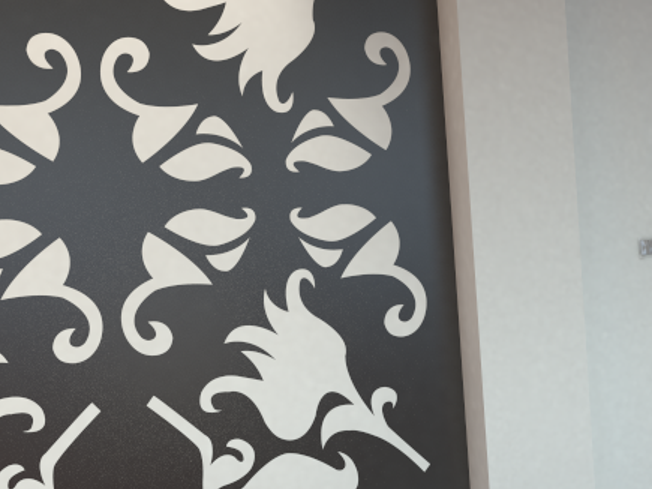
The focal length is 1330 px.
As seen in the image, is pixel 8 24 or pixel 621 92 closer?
pixel 8 24

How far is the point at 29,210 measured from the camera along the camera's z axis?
439cm

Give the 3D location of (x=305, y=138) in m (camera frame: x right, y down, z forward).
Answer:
(-0.07, -0.36, 4.61)

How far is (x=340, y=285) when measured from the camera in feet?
15.2

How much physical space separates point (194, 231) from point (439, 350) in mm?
952

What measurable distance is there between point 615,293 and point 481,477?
0.88 m

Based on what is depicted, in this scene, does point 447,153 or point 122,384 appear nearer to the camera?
point 122,384

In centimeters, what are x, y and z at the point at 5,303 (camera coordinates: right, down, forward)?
(-101, 19, 436)

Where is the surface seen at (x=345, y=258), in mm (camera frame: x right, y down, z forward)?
(69, 50, 4628)

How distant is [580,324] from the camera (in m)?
4.62

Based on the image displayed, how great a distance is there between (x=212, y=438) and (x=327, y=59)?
1.35 m

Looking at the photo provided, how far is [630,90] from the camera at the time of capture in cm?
491

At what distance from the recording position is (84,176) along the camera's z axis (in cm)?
443

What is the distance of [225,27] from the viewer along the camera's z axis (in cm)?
456

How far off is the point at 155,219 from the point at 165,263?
0.15 metres

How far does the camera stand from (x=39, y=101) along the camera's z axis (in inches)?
174

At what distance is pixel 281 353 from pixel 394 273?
488 mm

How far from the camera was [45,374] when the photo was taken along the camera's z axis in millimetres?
4382

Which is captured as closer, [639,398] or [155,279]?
[155,279]

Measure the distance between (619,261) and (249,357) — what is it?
4.68ft

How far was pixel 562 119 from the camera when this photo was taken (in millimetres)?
4625
